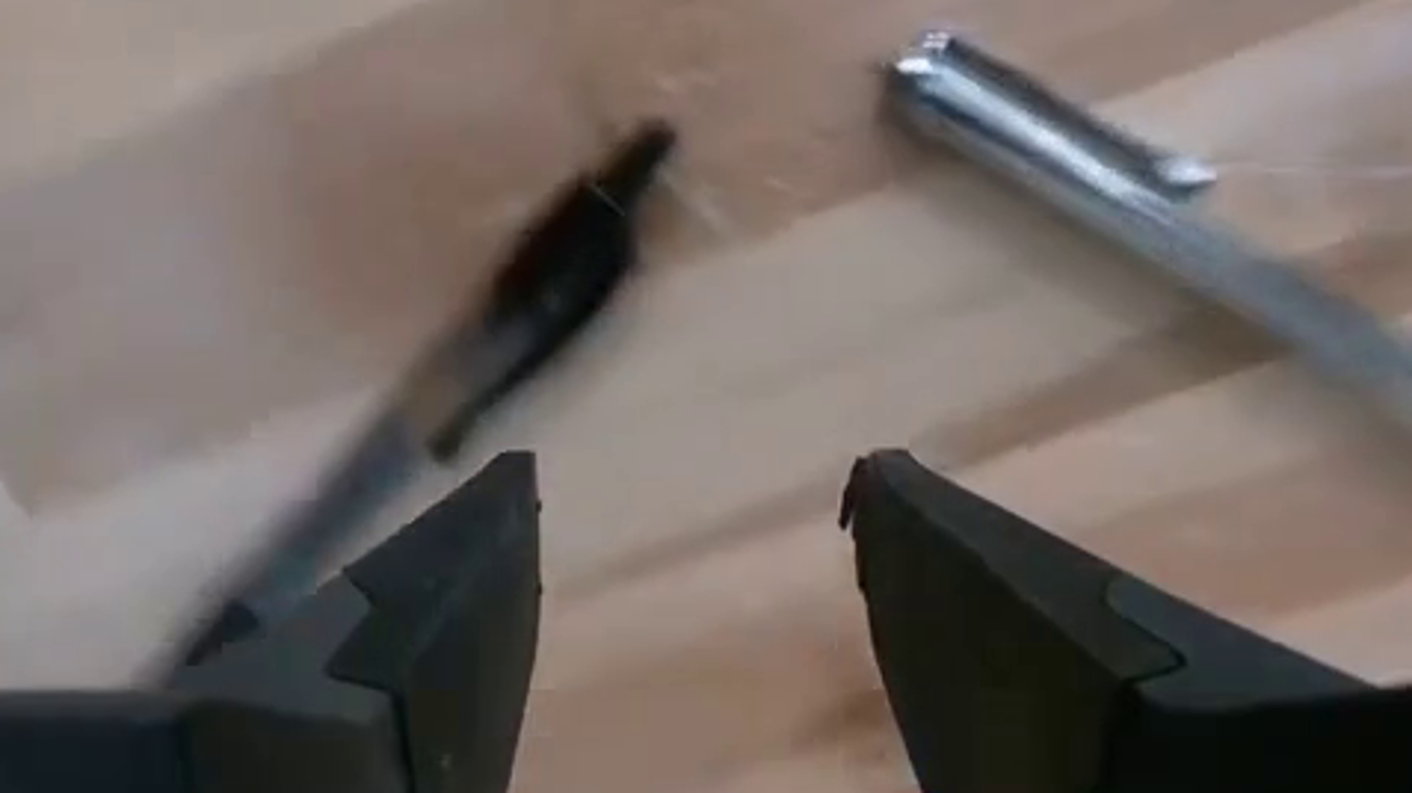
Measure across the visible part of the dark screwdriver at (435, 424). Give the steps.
Physical span ≈ 1.3 cm
Edge pixels: (394, 389), (461, 446)
Span in the image = √((461 - 394)² + (446 - 389)²) = 88 px
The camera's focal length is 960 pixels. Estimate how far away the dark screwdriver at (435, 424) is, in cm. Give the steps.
Distance from the camera = focal length · physical span / span in the image = 960 · 1.3 / 88 = 14.2 cm
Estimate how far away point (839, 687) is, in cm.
15.3
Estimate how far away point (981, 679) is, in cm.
7.6
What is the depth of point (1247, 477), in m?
0.141
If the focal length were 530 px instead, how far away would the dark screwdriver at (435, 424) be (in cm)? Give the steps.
Distance from the camera = focal length · physical span / span in the image = 530 · 1.3 / 88 = 7.8 cm
